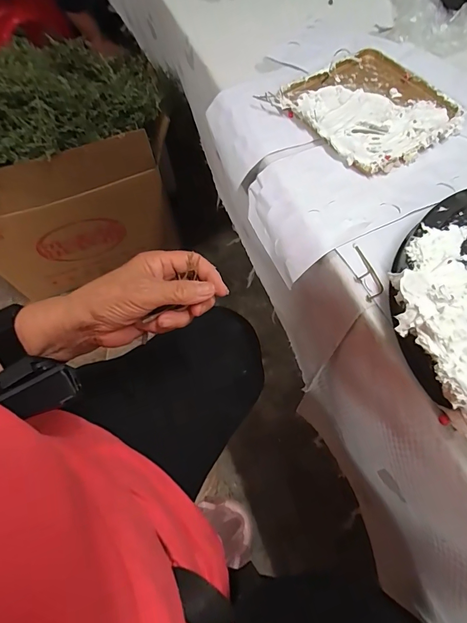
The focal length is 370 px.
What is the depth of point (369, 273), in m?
0.382
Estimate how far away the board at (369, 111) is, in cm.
51.1
